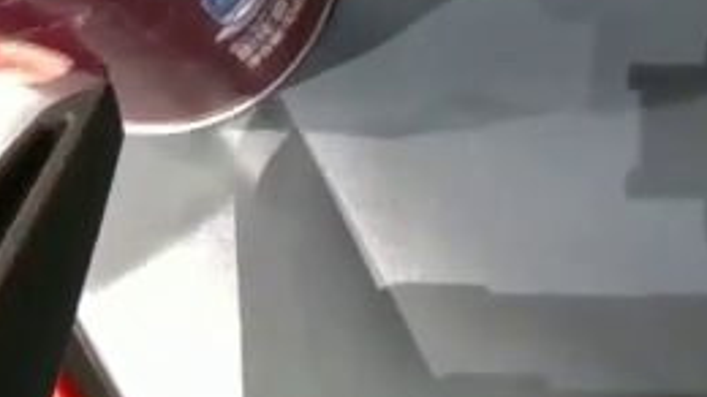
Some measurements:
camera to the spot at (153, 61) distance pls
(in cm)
13.0 centimeters
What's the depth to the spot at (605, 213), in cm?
15.5 centimeters
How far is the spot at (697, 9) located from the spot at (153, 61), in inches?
3.8 inches
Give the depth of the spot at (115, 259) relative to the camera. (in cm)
17.2 centimeters
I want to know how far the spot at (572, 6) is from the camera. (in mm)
162 millimeters
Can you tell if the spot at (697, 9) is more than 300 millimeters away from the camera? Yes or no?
No
